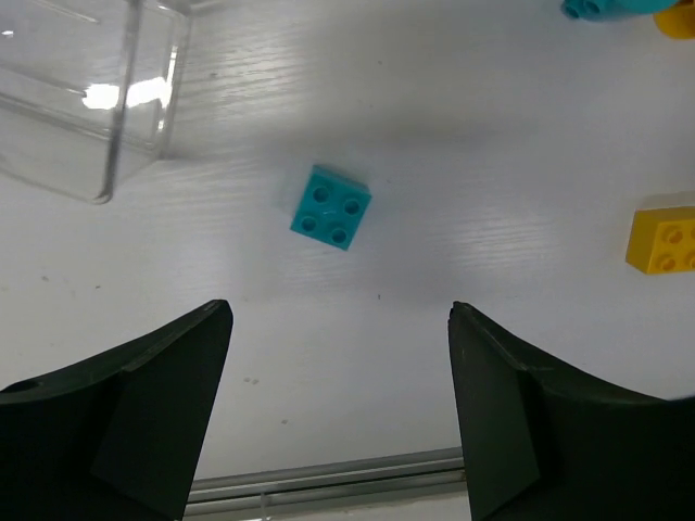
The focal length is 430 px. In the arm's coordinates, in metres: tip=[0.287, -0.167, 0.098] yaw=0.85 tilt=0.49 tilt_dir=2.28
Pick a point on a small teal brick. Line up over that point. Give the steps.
Small teal brick: pixel (333, 203)
Where the gripper would land: (326, 244)
Gap right in the picture ≈ 0.004 m
Gap up in the picture ≈ 0.021 m
Picture right, in the arm's axes = (cos(yaw), sin(yaw)) = (cos(0.85), sin(0.85)) = (0.660, 0.751)
Picture up, in the arm's axes = (-sin(yaw), cos(yaw)) = (-0.751, 0.660)
Move = gap right × picture right + gap up × picture up = 0.004 × (0.660, 0.751) + 0.021 × (-0.751, 0.660) = (-0.013, 0.017) m
Goal = tip + move = (0.287, -0.167) + (-0.013, 0.017) = (0.274, -0.150) m
Length of the move = √((-0.013)² + 0.017²) = 0.021 m
Already lined up (within 0.02 m)? 0.021 ≥ 0.02, so no
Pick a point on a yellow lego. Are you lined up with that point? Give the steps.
Yellow lego: pixel (662, 238)
Where the gripper would land: (326, 244)
Gap right in the picture ≈ 0.178 m
Gap up in the picture ≈ 0.001 m
Picture right, in the arm's axes = (cos(yaw), sin(yaw)) = (cos(0.85), sin(0.85)) = (0.660, 0.751)
Picture up, in the arm's axes = (-sin(yaw), cos(yaw)) = (-0.751, 0.660)
Move = gap right × picture right + gap up × picture up = 0.178 × (0.660, 0.751) + 0.001 × (-0.751, 0.660) = (0.117, 0.134) m
Goal = tip + move = (0.287, -0.167) + (0.117, 0.134) = (0.404, -0.033) m
Length of the move = √(0.117² + 0.134²) = 0.178 m
Lined up (within 0.02 m)? 0.178 ≥ 0.02, so no
